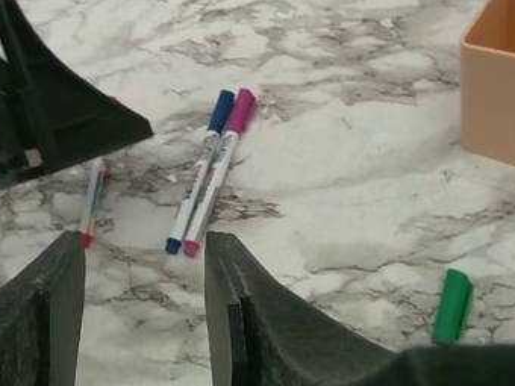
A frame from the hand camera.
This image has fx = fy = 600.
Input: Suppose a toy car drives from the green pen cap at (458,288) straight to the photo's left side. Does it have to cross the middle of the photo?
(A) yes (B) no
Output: A
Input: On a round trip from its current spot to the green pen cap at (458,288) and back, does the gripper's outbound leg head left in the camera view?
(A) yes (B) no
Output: B
